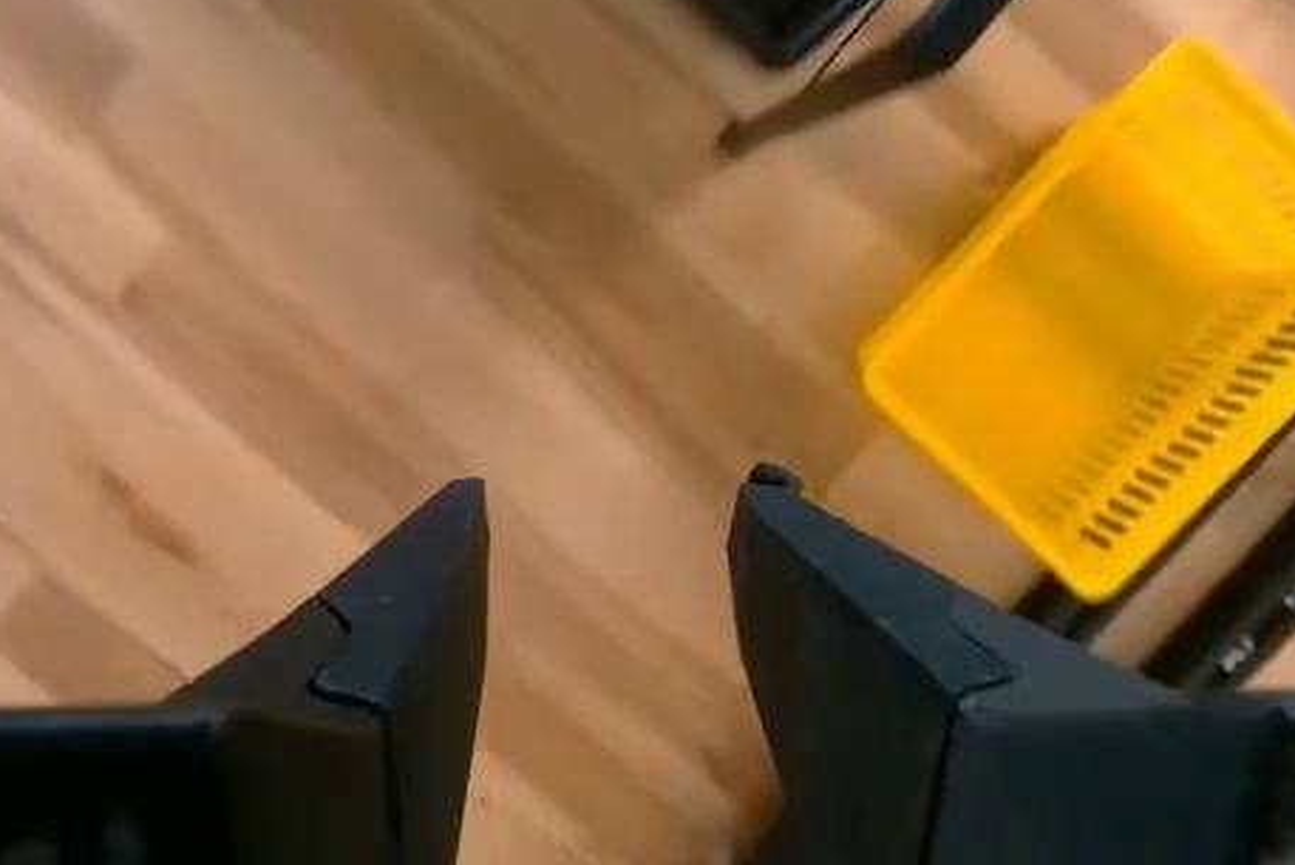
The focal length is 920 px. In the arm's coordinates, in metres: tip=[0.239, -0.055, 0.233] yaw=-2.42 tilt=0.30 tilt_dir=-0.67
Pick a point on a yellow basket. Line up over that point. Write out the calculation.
Yellow basket: at (1180, 273)
Where the gripper would land: (590, 365)
Error right in the picture ≈ 0.229 m
Error up in the picture ≈ 0.037 m
Picture right, in the arm's axes = (cos(yaw), sin(yaw)) = (cos(-2.42), sin(-2.42)) = (-0.751, -0.661)
Picture up, in the arm's axes = (-sin(yaw), cos(yaw)) = (0.661, -0.751)
Move = error right · picture right + error up · picture up = 0.229 · (-0.751, -0.661) + 0.037 · (0.661, -0.751) = (-0.148, -0.179) m
New position = tip + move = (0.239, -0.055) + (-0.148, -0.179) = (0.091, -0.234) m
Distance to move = √((-0.148)² + (-0.179)²) = 0.232 m
Lined up before moving (within 0.02 m)? 0.232 ≥ 0.02, so no
